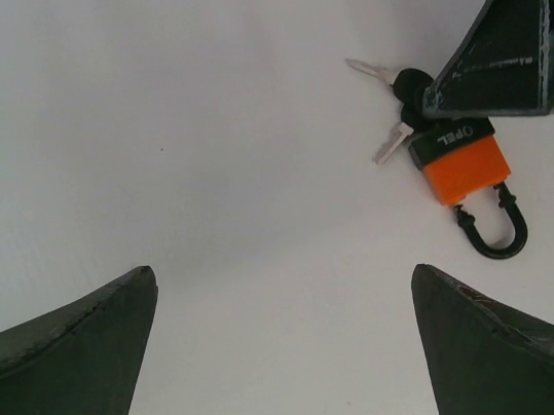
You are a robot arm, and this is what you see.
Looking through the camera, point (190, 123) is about 0.28 meters away.
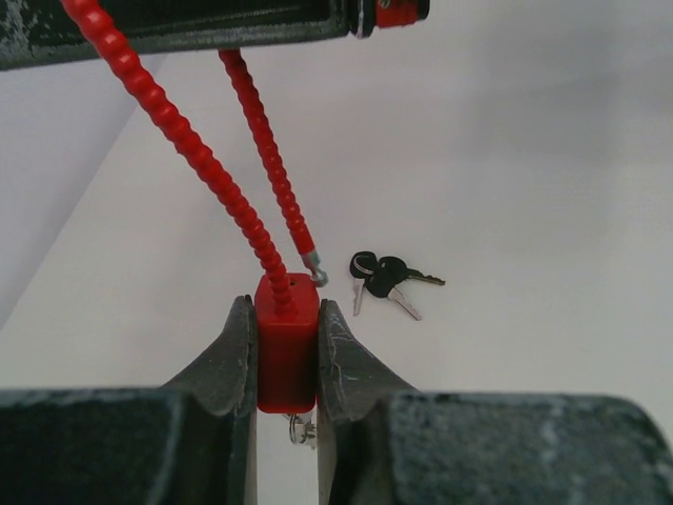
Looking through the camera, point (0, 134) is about 0.52 meters away.
